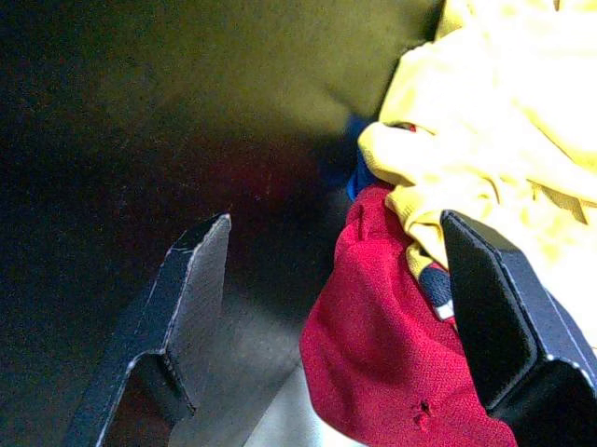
* **distance from camera to the point at (526, 222):** 196 mm
* **the point at (389, 241) camera range:** 200 mm
* **distance the point at (389, 241) to the point at (370, 258):** 14 mm
* **viewer distance to the point at (549, 137):** 195 mm
* **extra depth of the point at (400, 187) over the point at (222, 226):** 97 mm
* **foreground pick, the point at (370, 258) vs the point at (489, 412):** the point at (489, 412)
